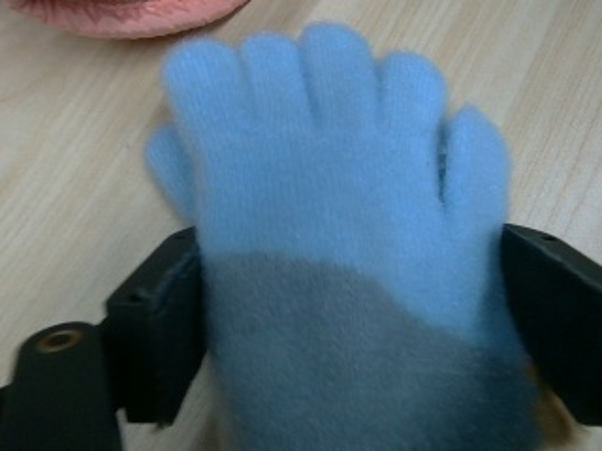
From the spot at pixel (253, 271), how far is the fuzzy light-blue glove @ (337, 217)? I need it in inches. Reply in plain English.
Somewhere around 0.8in.
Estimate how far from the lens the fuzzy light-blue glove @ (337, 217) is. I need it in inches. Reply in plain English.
Roughly 3.2in from the viewpoint.
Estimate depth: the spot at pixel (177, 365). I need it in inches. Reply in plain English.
Maybe 2.8in.
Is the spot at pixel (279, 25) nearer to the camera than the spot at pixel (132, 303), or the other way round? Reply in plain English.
Should be the spot at pixel (132, 303).
